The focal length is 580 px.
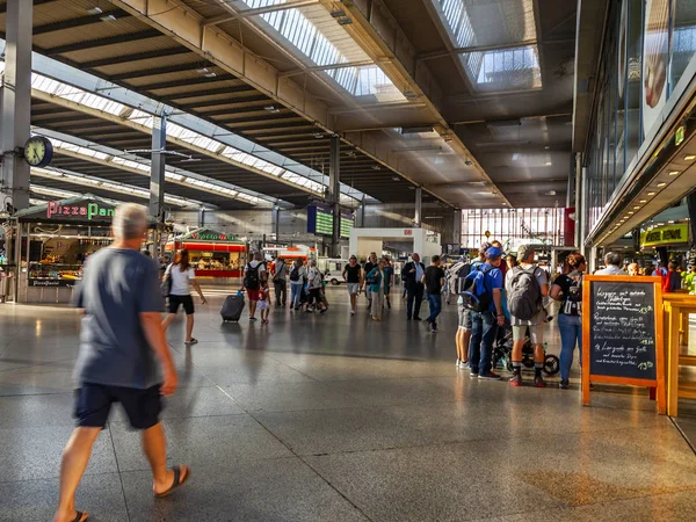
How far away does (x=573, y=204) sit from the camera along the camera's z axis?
27156 millimetres

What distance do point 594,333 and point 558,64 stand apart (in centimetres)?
1661

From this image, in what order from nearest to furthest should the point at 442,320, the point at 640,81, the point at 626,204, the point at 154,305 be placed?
the point at 154,305 → the point at 640,81 → the point at 626,204 → the point at 442,320

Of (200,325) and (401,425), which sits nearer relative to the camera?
(401,425)

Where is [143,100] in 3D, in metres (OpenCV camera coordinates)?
(-9.54, -7.49, 27.03)

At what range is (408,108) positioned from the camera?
2550cm

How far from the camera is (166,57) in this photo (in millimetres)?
20031

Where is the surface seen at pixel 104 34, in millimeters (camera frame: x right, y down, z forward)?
(-7766, -7247, 18531)

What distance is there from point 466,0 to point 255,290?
33.9 ft

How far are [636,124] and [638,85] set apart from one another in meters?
0.47

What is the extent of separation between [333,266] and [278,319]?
80.3 feet

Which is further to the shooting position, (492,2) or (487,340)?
(492,2)

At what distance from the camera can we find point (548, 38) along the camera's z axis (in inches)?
699

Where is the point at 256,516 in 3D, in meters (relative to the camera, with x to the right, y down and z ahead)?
(-0.49, 1.37, 3.11)

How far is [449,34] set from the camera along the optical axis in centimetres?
1842

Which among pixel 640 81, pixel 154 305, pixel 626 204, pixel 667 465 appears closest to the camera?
pixel 154 305

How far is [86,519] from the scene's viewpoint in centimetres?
300

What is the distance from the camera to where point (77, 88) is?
24.7 m

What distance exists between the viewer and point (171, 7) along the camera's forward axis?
1662cm

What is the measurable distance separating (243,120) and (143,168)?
57.4ft

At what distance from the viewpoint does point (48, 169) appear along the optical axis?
42375 mm

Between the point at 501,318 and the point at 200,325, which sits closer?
the point at 501,318

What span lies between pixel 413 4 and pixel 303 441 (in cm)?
1524
